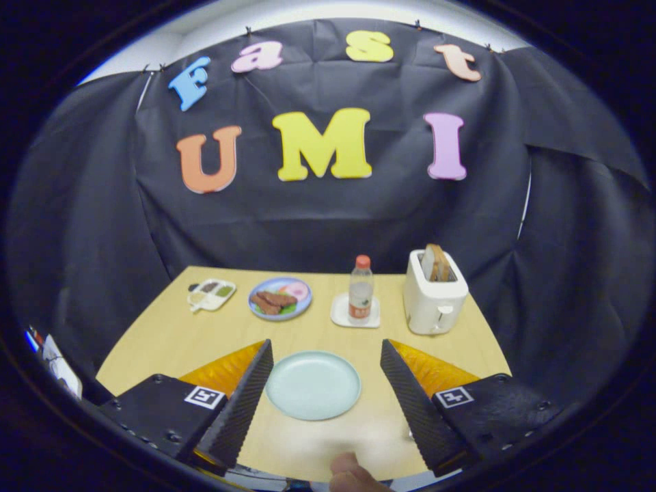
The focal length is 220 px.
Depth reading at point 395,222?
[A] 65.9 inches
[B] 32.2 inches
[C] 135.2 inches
[B]
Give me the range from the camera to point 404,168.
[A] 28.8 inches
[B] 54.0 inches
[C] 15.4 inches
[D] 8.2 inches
[A]
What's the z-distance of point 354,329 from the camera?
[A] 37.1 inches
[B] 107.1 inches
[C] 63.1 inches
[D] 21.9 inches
[D]
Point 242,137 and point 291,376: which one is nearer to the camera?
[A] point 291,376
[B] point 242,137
[A]
